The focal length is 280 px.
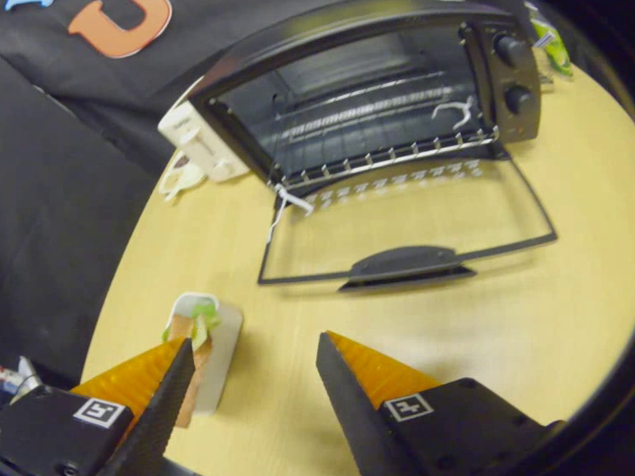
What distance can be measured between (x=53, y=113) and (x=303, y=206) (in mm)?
891

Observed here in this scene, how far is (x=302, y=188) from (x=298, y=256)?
0.296ft

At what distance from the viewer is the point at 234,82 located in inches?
7.45

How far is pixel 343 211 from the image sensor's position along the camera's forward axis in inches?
11.62

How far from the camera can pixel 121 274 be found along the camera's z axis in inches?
16.36

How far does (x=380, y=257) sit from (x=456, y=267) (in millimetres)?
69

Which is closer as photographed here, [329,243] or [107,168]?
[329,243]

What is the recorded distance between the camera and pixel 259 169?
11.26 inches

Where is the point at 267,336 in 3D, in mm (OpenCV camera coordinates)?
(-44, 107, 247)

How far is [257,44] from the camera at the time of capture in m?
0.221

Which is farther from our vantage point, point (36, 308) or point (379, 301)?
point (36, 308)

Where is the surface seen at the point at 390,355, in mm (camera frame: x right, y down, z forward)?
(63, 105, 198)

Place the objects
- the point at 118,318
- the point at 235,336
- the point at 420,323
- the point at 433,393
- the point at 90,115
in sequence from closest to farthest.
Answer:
1. the point at 433,393
2. the point at 420,323
3. the point at 235,336
4. the point at 118,318
5. the point at 90,115

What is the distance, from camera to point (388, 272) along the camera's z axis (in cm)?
22.3

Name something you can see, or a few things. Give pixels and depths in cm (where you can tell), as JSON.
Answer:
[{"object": "white appliance", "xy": [201, 144], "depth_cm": 34.0}, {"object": "small white plate", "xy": [223, 351], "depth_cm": 23.5}, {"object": "wooden table", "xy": [553, 320]}, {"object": "wire rack", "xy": [375, 121]}, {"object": "food", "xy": [194, 324]}, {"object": "black toaster oven", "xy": [383, 83]}]

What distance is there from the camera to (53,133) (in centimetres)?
49.2

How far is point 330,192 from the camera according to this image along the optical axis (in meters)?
0.316

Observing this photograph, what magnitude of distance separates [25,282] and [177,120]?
0.707 m
